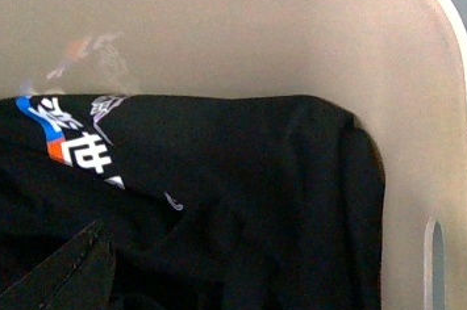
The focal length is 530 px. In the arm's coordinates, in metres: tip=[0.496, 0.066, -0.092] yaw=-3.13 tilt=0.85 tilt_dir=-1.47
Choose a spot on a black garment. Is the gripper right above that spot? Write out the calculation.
Black garment: at (244, 218)
Going straight down, the gripper lands at: (321, 265)
Gap right in the picture ≈ -0.042 m
Gap up in the picture ≈ 0.024 m
Picture right, in the arm's axes = (cos(yaw), sin(yaw)) = (cos(-3.13), sin(-3.13)) = (-1.000, -0.012)
Picture up, in the arm's axes = (-sin(yaw), cos(yaw)) = (0.012, -1.000)
Move = gap right × picture right + gap up × picture up = -0.042 × (-1.000, -0.012) + 0.024 × (0.012, -1.000) = (0.042, -0.023) m
Goal = tip + move = (0.496, 0.066) + (0.042, -0.023) = (0.538, 0.043) m
Distance to move = √(0.042² + (-0.023)²) = 0.048 m
Lined up (within 0.02 m)? 0.048 ≥ 0.02, so no
